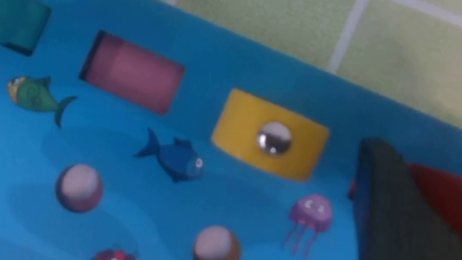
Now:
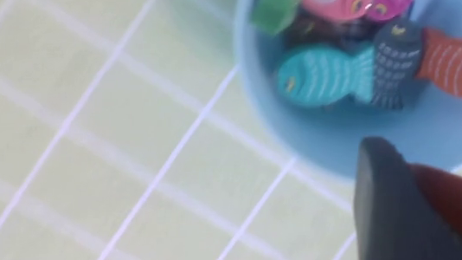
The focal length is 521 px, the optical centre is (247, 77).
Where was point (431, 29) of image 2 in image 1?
out of view
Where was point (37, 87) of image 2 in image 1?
out of view
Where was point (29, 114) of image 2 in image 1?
out of view
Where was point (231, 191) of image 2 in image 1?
out of view
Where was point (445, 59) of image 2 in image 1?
out of view
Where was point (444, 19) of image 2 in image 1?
out of view
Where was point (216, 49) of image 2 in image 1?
out of view
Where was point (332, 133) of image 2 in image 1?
out of view
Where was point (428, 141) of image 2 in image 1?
out of view
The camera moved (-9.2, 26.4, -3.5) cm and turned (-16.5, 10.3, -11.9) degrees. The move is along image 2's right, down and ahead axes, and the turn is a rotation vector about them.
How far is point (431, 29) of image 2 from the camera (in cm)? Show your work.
In image 1: out of view, so can't triangulate
Depth ~ 23.5 cm
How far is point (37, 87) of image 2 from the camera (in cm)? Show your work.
In image 1: out of view, so can't triangulate
Depth ~ 23.3 cm
